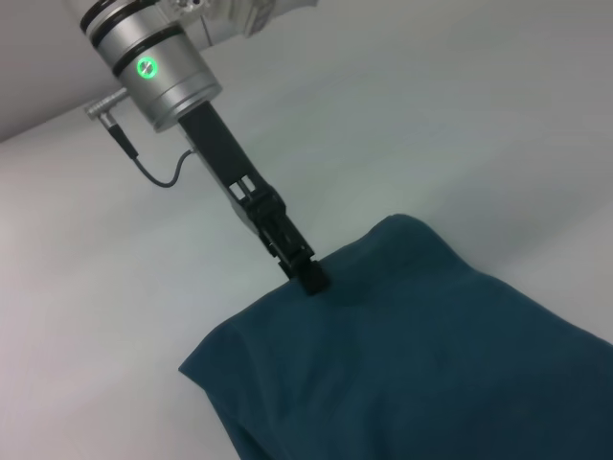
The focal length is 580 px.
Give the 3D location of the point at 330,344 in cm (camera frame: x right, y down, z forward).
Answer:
(1.3, 8.1, 41.7)

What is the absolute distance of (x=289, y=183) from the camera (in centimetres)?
58.3

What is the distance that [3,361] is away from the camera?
19.42 inches

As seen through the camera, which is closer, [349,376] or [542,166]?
[349,376]

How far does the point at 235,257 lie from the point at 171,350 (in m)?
0.102

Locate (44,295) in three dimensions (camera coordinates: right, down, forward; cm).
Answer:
(-24.9, 6.0, 54.4)

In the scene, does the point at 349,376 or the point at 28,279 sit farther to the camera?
the point at 28,279

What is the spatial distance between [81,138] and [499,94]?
0.511 meters

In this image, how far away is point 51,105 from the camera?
803mm

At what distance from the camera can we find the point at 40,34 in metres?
0.745

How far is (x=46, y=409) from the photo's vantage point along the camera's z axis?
0.447m

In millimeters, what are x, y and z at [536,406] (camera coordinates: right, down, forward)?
(139, 109, 364)

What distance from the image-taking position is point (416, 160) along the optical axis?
0.563 m

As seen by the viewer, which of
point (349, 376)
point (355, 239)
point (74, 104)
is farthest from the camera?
point (74, 104)

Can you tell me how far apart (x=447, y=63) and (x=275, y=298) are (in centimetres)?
38.7

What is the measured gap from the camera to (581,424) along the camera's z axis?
351mm

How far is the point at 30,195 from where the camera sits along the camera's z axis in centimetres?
67.7

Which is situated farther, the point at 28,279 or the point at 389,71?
the point at 389,71

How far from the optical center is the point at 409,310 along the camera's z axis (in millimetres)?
433

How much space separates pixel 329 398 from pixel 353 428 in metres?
0.027

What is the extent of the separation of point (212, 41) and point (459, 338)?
0.630 m

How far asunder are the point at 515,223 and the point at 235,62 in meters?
0.490

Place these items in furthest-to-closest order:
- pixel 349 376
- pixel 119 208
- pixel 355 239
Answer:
pixel 119 208 > pixel 355 239 > pixel 349 376
